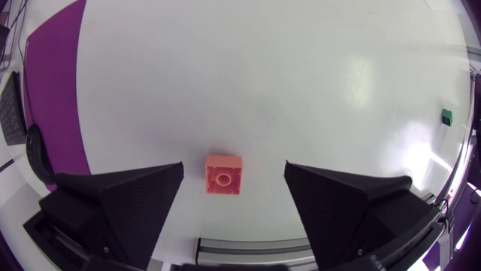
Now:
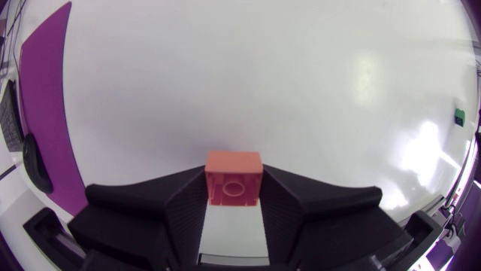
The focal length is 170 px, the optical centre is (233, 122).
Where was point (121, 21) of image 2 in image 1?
[139, 24]
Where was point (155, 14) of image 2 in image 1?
[171, 21]
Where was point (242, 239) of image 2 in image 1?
[239, 221]
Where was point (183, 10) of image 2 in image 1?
[195, 20]
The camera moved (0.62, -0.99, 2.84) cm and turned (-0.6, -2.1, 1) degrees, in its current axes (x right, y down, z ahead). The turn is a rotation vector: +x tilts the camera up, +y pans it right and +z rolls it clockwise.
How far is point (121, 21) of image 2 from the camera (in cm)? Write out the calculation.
In image 1: (139, 24)
Lens distortion: too large to triangulate
Depth by eye ≈ 10.2 cm
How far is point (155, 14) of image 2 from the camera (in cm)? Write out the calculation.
In image 1: (171, 21)
Lens distortion: too large to triangulate
Depth by eye ≈ 10.2 cm
